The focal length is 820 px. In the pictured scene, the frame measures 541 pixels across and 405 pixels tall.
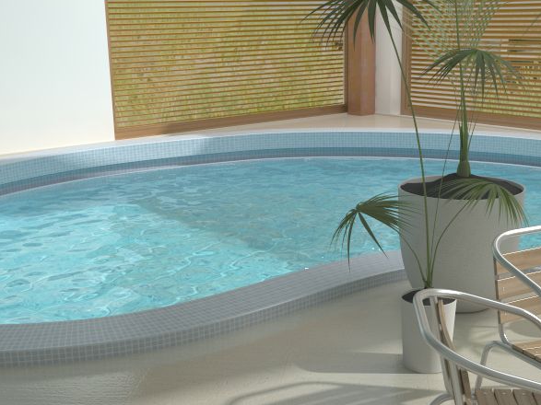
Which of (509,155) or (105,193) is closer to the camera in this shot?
(105,193)

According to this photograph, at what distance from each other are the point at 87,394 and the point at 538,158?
7445mm

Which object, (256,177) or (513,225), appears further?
(256,177)

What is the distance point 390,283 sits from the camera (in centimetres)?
478

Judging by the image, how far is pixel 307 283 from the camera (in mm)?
4570

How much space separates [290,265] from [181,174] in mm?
3888

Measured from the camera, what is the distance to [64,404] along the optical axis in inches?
133

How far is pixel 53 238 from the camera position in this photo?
694cm

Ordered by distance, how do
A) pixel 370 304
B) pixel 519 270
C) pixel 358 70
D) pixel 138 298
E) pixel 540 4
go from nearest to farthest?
pixel 519 270 → pixel 370 304 → pixel 138 298 → pixel 540 4 → pixel 358 70

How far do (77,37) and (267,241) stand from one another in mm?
4607

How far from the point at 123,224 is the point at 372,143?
4135 millimetres

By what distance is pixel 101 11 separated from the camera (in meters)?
10.1

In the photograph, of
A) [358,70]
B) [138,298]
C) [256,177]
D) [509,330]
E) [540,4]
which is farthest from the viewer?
[358,70]

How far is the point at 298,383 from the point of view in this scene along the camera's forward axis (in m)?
3.51

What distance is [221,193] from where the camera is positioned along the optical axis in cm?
855

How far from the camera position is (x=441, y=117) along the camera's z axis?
12.0 meters

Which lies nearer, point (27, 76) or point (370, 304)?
point (370, 304)

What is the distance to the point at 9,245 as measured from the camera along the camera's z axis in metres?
6.78

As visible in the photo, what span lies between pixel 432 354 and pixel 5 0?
751cm

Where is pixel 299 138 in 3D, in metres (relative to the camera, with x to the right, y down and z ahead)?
(0.37, -0.82, 10.51)

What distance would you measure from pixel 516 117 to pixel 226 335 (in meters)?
8.03

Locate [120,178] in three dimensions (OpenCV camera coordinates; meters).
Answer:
(-1.74, -0.28, 9.52)

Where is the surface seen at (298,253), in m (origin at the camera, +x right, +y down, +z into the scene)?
(0.22, 0.40, 6.35)
